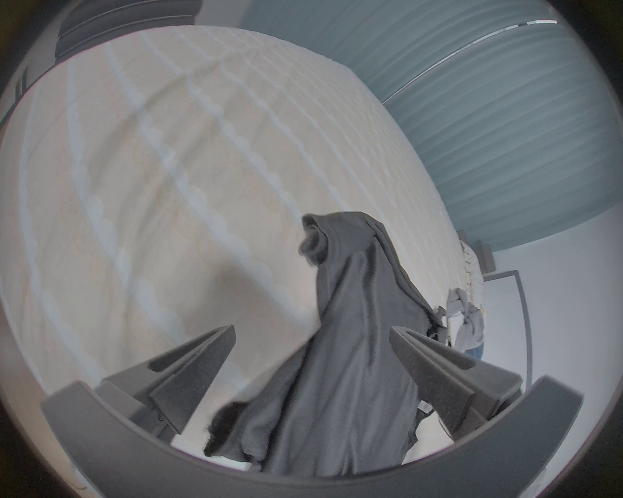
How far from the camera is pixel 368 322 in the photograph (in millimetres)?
189

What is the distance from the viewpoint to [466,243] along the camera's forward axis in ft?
3.956

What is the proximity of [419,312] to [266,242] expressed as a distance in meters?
0.308

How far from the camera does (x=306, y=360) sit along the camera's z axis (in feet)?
0.431

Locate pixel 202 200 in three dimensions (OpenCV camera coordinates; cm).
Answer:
(-8.8, -3.9, 11.9)

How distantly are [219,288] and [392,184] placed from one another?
413mm

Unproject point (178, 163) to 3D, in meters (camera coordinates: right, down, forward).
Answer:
(-0.112, -0.072, 0.111)

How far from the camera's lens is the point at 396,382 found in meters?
0.201

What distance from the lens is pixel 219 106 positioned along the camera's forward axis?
14.4 centimetres

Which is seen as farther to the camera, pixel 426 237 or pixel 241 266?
pixel 426 237

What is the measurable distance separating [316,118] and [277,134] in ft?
0.394

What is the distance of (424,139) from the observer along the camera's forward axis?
3.155 ft

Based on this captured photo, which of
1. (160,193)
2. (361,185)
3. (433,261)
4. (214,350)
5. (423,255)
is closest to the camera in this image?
(214,350)

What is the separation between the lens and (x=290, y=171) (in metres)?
0.183

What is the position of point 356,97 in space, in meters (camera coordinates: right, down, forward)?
(0.170, -0.563, 0.481)

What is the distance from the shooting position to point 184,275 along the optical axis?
10.0 centimetres

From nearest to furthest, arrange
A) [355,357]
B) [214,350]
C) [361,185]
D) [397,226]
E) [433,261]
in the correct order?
[214,350] < [355,357] < [361,185] < [397,226] < [433,261]

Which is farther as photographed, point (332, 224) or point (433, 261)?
point (433, 261)

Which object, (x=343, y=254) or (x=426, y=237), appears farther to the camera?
(x=426, y=237)

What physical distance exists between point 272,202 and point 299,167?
0.067 m

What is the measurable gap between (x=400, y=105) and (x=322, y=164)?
127.9 cm

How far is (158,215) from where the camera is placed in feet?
0.316

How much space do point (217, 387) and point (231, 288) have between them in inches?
3.01
